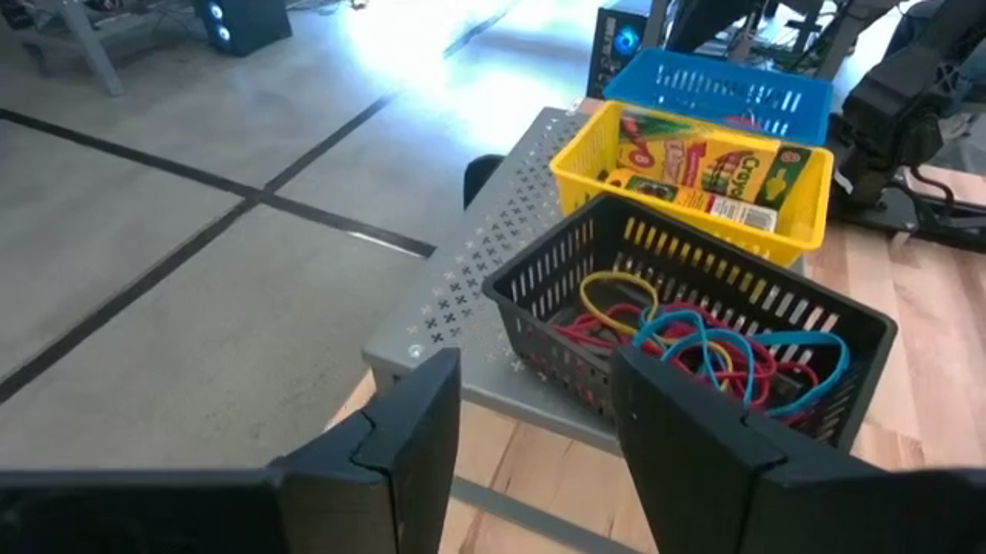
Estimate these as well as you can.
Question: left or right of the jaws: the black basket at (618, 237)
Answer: right

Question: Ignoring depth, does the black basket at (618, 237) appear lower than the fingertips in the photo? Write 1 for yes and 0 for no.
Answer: 0

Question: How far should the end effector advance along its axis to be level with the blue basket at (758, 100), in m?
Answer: 0.352 metres

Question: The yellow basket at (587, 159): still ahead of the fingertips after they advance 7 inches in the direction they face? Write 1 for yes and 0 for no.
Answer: 1

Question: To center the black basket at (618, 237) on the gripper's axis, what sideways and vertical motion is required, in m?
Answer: 0.064 metres to the right; 0.023 metres down

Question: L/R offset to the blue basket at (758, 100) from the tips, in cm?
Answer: 21.2 centimetres to the right

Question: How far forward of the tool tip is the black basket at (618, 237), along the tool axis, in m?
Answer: 0.200 metres

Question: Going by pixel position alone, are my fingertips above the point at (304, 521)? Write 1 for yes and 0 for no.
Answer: 1

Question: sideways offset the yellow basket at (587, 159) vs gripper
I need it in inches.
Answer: 2.0 inches to the right

